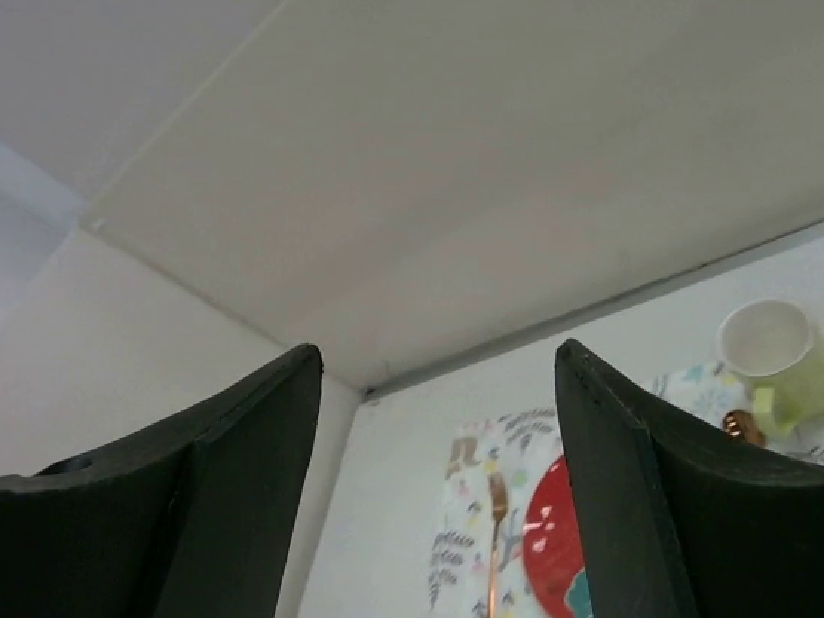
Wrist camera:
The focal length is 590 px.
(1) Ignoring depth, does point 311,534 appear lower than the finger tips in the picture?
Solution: Yes.
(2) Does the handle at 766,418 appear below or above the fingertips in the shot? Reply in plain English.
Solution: In the shot, the handle at 766,418 is below the fingertips.
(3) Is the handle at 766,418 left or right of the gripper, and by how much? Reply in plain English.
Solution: Estimate: 0.265 m to the right.
